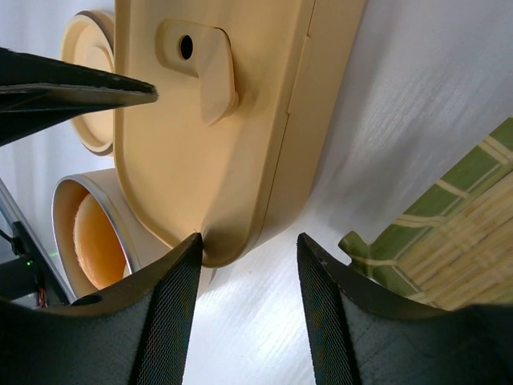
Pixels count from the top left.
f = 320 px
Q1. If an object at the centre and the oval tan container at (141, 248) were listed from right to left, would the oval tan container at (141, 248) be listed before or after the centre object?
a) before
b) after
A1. b)

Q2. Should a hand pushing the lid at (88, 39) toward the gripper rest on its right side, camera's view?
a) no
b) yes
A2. a)

